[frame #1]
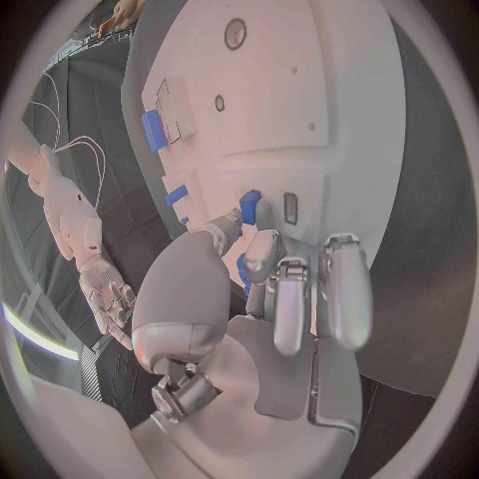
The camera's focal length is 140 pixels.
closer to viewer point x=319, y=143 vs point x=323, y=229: point x=319, y=143
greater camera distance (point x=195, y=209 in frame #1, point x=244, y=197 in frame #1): point x=195, y=209 in frame #1
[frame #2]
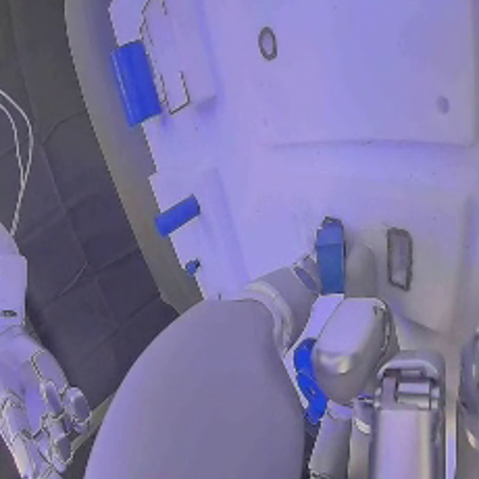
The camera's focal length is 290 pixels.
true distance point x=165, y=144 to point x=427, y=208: 26.4 cm
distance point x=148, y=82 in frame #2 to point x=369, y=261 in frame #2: 23.5 cm
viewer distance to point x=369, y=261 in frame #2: 11.7 cm
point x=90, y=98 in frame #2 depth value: 55.9 cm
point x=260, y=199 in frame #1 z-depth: 12.1 cm
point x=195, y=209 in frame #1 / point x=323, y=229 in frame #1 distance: 20.7 cm
